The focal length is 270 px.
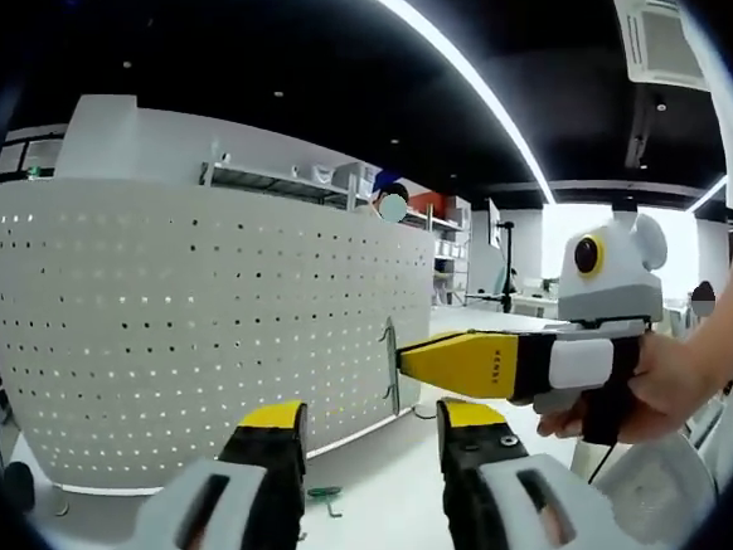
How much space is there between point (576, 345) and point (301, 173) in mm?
3250

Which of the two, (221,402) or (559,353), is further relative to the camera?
(221,402)

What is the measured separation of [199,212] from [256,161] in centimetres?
281.5

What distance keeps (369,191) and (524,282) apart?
269.7cm

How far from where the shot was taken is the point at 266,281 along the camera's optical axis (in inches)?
11.23

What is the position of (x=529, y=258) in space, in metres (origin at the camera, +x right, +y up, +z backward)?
(3.325, 0.344, -4.709)

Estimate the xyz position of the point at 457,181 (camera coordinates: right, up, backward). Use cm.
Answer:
(161.5, 165.8, -433.7)

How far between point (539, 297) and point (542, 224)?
7.324ft

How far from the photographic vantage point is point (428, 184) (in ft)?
14.559

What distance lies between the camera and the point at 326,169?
2.722m

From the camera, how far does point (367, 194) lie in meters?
2.869

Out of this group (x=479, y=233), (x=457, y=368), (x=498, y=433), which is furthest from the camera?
(x=479, y=233)

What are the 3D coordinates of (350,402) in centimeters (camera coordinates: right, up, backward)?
(-2.5, -20.2, -39.0)

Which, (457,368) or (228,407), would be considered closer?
(457,368)

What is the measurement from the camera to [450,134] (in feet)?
9.673

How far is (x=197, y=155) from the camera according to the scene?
2093 millimetres

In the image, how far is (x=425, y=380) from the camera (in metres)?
0.101

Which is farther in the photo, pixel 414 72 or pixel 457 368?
pixel 414 72

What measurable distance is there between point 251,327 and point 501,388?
262 millimetres

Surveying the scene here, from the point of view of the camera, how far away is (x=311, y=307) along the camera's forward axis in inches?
13.00

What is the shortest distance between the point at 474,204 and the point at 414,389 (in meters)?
5.293

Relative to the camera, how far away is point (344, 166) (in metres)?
2.967

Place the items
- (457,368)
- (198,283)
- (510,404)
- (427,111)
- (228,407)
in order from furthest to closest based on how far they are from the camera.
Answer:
(427,111) > (510,404) > (228,407) > (198,283) > (457,368)
